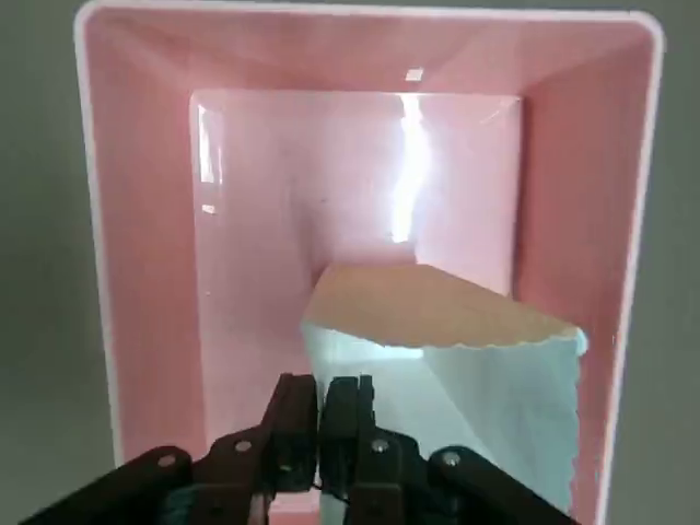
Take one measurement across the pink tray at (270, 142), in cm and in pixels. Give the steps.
Real span ≈ 23.6 cm
Edge pixels: (97, 255), (634, 268)
Span in pixels = √((634 - 97)² + (268 - 255)²) = 537 px
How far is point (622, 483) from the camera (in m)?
0.32
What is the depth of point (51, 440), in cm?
29.8
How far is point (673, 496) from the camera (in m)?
0.33
